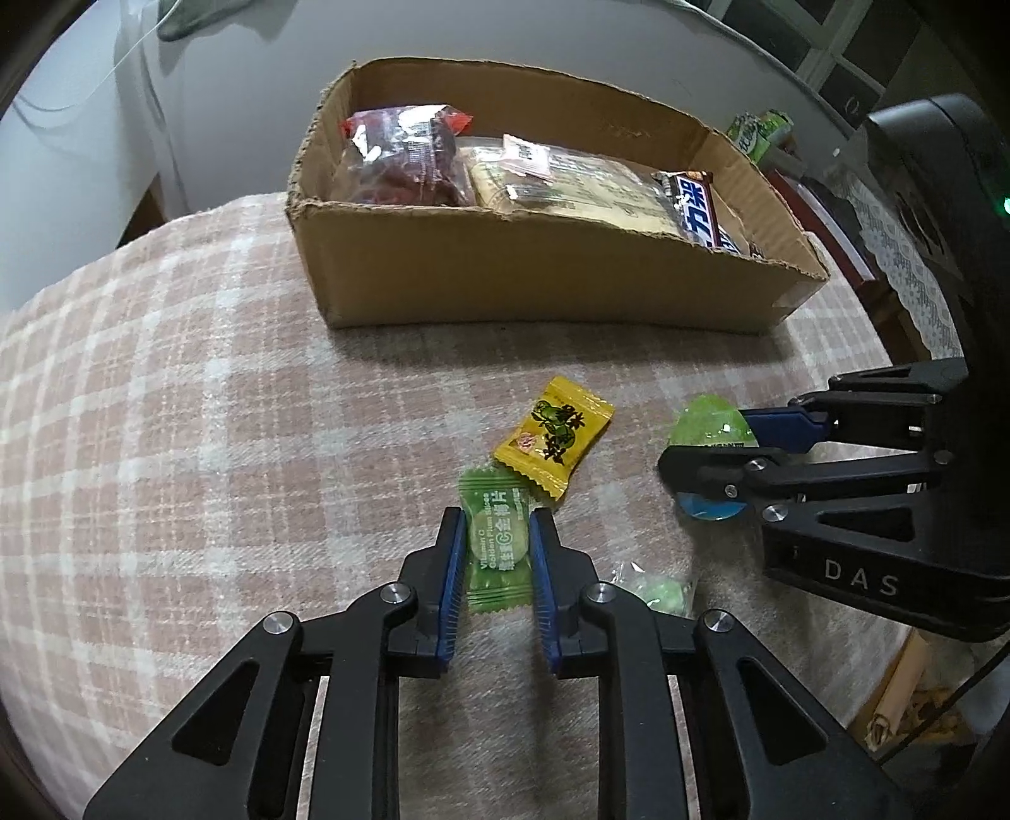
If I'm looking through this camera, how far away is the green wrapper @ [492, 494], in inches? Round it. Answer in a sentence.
In this image, the depth of the green wrapper @ [492, 494] is roughly 5 inches.
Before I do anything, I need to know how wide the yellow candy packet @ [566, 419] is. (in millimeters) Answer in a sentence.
The yellow candy packet @ [566, 419] measures 24 millimeters across.
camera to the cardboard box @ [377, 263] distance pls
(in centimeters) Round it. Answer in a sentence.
The distance from the camera to the cardboard box @ [377, 263] is 11 centimeters.
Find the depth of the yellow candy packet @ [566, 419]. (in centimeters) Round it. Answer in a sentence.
Looking through the camera, the yellow candy packet @ [566, 419] is about 14 centimeters away.
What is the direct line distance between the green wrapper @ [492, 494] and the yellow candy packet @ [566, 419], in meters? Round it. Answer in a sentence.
distance from the green wrapper @ [492, 494] to the yellow candy packet @ [566, 419] is roughly 0.04 meters
